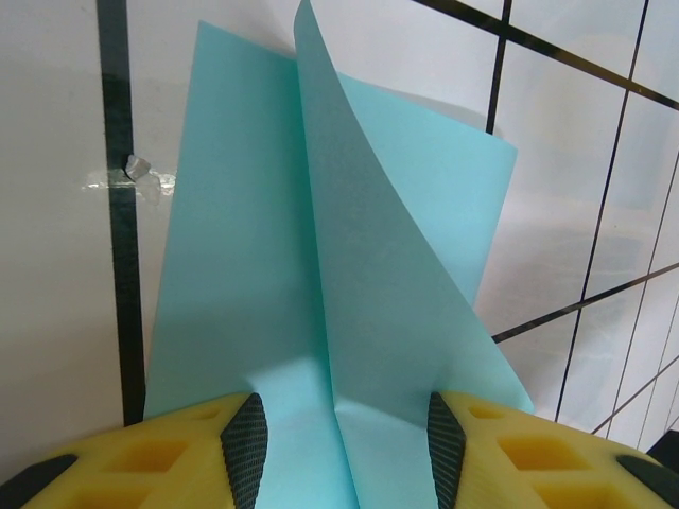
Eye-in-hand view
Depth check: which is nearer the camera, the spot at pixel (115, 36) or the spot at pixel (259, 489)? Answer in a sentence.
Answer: Comparing the spot at pixel (115, 36) and the spot at pixel (259, 489), the smaller distance from the camera belongs to the spot at pixel (115, 36).
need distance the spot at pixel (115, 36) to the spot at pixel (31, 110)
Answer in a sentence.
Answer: distance from the spot at pixel (115, 36) to the spot at pixel (31, 110) is roughly 1.6cm
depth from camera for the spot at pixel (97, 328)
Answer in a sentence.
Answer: Relative to the camera, the spot at pixel (97, 328) sits at a depth of 6.9cm.
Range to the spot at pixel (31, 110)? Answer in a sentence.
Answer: In camera coordinates, the spot at pixel (31, 110) has a depth of 5.7cm.
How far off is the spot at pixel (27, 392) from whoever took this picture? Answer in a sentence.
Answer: The estimated depth of the spot at pixel (27, 392) from the camera is 6.4cm.
